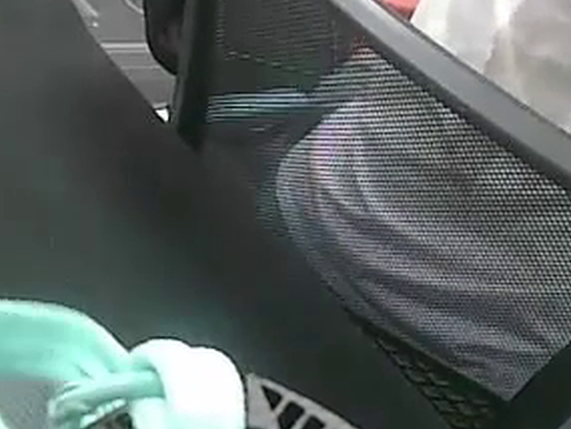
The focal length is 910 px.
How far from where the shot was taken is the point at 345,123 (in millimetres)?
678

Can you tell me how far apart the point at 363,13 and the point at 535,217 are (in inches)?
6.84

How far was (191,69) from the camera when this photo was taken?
29.65 inches

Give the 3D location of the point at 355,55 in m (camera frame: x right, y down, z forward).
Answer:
(0.049, -0.111, 0.639)

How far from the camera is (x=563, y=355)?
0.627m

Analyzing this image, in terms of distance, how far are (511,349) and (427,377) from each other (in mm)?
79

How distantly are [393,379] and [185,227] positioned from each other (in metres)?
0.168

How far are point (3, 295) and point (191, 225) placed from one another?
0.502ft

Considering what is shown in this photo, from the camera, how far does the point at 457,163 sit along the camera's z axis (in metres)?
0.623

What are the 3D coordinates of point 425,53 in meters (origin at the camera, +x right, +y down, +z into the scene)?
(0.087, -0.100, 0.568)

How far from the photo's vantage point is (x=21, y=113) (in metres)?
0.618

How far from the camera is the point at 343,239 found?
706 mm

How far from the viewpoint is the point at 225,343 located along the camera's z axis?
0.533 metres

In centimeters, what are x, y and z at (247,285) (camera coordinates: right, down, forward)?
(-2.4, 4.6, 58.2)

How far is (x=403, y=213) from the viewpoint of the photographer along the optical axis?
669mm

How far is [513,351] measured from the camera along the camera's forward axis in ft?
2.156

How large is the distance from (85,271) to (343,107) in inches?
9.64

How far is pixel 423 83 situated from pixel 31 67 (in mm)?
287
